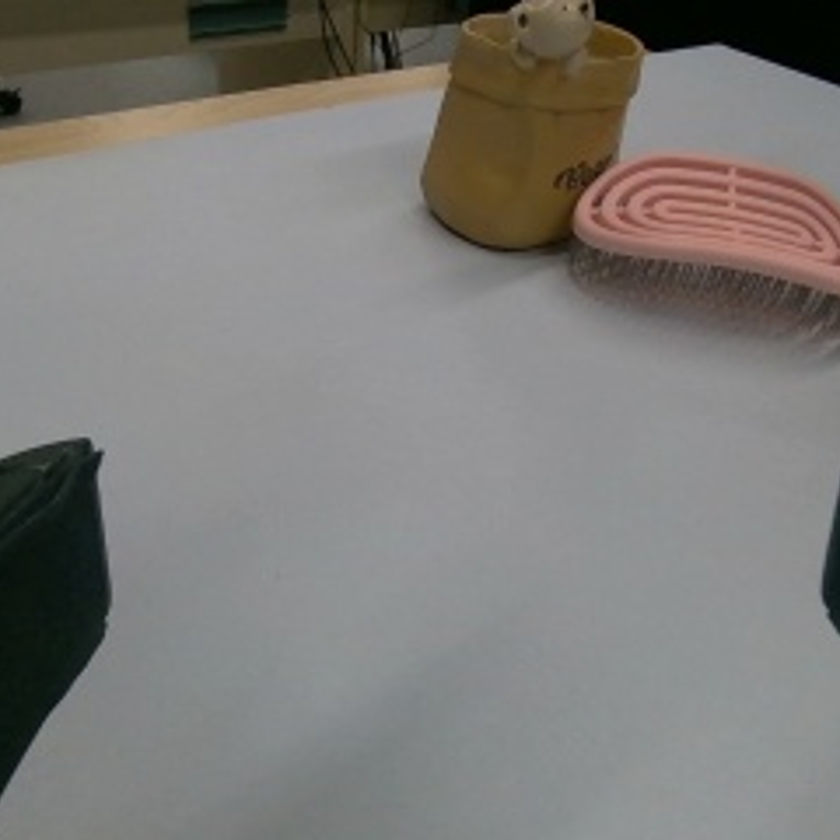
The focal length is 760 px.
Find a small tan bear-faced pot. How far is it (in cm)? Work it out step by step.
Location: (526, 138)
Opposite edges: (443, 107), (615, 154)
Span in the image = sqrt((615 - 443)^2 + (154 - 107)^2) = 178 px
Physical span: about 7.4 cm
Distance = focal length * physical span / span in the image = 760 * 7.4 / 178 = 31.6 cm
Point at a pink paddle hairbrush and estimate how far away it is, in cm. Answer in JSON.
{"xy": [715, 236], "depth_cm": 28.4}
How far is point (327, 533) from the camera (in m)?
0.200
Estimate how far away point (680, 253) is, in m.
0.279
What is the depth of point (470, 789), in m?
0.153
